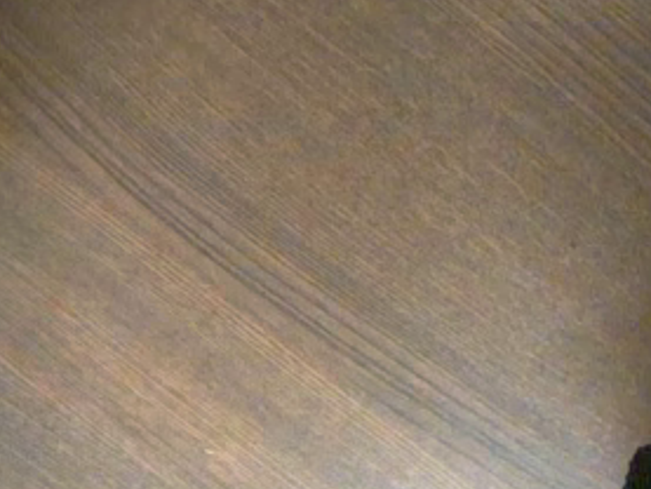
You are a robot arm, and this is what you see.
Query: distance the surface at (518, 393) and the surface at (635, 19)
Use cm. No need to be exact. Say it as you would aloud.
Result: nineteen centimetres
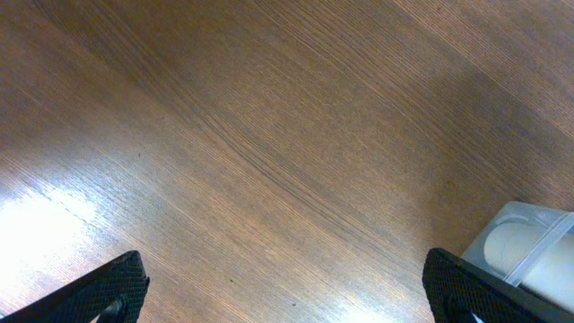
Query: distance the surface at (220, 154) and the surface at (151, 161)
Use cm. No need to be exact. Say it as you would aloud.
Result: nine centimetres
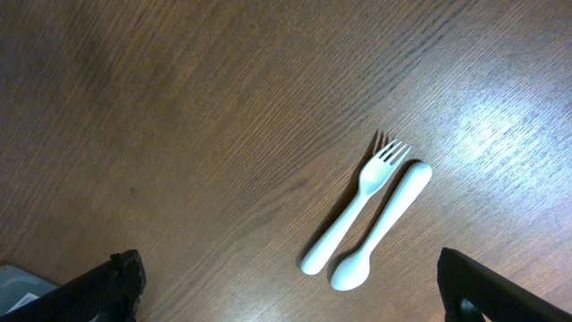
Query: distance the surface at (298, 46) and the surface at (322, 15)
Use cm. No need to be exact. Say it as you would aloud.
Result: three centimetres
